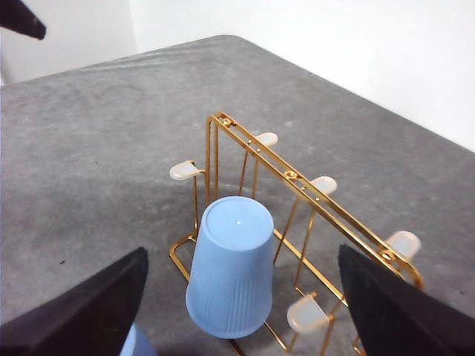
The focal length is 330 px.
[INFO] tool tip to the blue cup near (230, 285) along axis: 10.8 cm
[INFO] left or right from the fingertips to the blue cup near (230, 285): left
[INFO] Image vertical correction to aim the gripper at the blue cup near (230, 285): down
